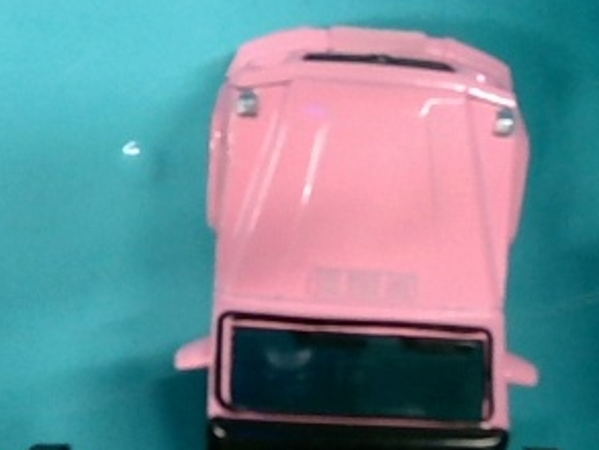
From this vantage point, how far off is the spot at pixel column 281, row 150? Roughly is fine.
13 cm
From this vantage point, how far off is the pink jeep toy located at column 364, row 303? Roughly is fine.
13 cm
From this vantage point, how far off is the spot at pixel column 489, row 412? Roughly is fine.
13 cm
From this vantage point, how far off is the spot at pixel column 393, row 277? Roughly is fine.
13 cm
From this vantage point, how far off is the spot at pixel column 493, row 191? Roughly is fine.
13 cm
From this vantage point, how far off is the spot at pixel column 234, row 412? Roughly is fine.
13 cm
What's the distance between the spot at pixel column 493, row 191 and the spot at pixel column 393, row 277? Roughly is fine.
2 cm
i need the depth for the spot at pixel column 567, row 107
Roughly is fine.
15 cm
